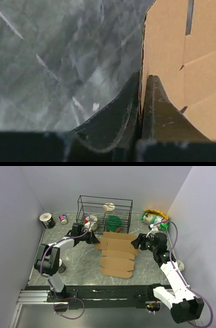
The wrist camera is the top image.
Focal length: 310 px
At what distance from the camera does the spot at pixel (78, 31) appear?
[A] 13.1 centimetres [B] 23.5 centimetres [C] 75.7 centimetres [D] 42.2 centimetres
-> B
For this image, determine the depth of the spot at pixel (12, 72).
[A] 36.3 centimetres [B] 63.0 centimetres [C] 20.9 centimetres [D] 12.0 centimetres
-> C
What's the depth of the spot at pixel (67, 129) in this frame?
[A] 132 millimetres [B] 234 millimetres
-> B
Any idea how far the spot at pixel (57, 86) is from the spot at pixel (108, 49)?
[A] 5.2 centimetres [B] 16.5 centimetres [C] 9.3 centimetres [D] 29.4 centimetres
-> A
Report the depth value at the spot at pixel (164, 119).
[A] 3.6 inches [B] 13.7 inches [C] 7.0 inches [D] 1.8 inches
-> A
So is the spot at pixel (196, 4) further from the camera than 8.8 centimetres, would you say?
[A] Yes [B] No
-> A
